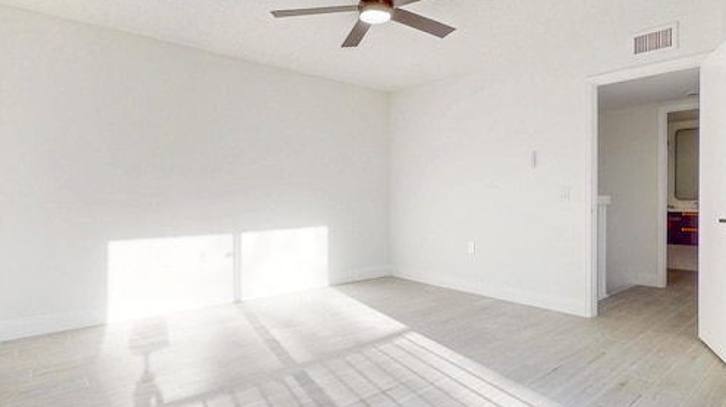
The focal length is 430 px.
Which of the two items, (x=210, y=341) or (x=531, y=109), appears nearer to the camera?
(x=210, y=341)

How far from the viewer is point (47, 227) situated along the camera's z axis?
3.47m

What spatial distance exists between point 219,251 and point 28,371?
1.78m

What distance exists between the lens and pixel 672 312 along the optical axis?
377 cm

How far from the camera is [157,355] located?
3.04 metres

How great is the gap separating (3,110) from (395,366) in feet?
11.1

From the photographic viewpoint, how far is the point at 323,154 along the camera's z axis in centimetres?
508

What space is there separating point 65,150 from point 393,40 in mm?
2857

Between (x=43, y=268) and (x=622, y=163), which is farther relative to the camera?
(x=622, y=163)

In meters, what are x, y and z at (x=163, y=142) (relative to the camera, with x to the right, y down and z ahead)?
(-1.80, -0.56, 3.97)

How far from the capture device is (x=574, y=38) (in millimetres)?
3655

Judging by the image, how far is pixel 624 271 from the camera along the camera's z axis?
520cm

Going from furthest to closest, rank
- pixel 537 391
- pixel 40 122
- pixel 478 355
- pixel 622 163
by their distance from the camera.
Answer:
pixel 622 163 → pixel 40 122 → pixel 478 355 → pixel 537 391

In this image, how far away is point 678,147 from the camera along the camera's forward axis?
6.90m

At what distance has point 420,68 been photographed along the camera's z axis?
4.62 meters

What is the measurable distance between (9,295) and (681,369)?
4.70 metres

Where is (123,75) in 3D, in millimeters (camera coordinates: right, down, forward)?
(-2043, -1107, 3764)

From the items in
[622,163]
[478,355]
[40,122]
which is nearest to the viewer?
[478,355]

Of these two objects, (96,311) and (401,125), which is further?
(401,125)

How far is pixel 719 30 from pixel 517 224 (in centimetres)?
223

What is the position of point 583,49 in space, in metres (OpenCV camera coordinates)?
(1.97, -1.38, 3.70)

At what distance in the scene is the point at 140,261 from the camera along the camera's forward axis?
3884 mm

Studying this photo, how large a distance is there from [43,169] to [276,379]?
8.23 feet
